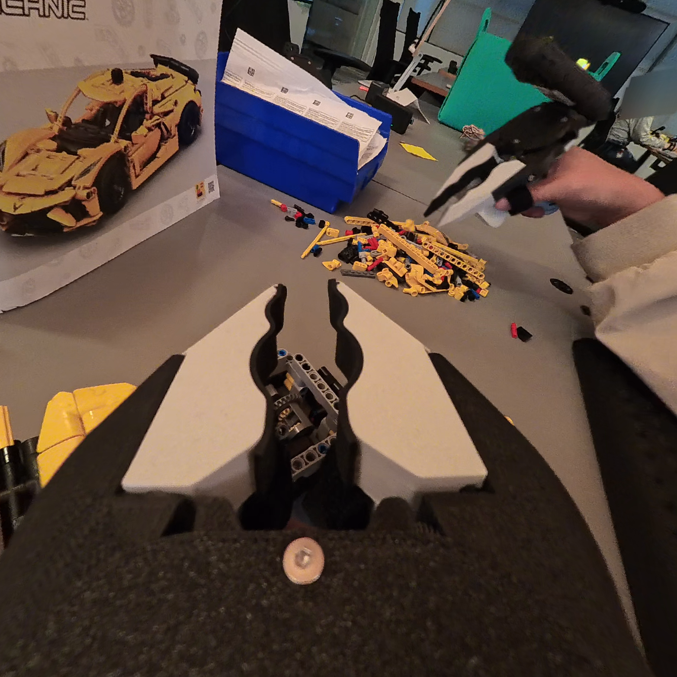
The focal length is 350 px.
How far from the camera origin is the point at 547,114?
36.9 cm

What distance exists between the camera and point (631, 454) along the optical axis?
306mm

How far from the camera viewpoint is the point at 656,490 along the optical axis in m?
0.29

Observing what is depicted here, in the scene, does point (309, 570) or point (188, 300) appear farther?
point (188, 300)

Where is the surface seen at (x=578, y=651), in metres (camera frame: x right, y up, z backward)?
(0.028, -0.037, -0.047)

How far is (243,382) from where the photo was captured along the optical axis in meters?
0.08

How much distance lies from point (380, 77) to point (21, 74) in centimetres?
312.4

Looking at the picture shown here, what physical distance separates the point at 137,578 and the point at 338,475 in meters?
0.17

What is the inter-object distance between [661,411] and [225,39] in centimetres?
135.2

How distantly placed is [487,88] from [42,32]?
130.9 centimetres

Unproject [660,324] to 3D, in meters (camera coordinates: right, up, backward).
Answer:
(0.296, 0.016, -0.350)

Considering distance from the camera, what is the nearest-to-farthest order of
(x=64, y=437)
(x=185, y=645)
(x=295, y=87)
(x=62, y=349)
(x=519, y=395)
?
1. (x=185, y=645)
2. (x=64, y=437)
3. (x=62, y=349)
4. (x=519, y=395)
5. (x=295, y=87)

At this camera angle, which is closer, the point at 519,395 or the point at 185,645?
the point at 185,645

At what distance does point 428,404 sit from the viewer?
3.27 inches

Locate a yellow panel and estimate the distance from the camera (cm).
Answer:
(76,415), 13.3 cm

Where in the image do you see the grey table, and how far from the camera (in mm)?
[166, 307], 268 mm

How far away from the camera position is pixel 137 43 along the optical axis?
0.23 m

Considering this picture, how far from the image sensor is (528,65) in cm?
31.0

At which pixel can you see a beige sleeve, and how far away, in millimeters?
(660,307), 349 millimeters

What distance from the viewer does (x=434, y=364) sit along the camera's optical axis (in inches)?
3.74

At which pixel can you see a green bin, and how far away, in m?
[481,96], 1.134 m
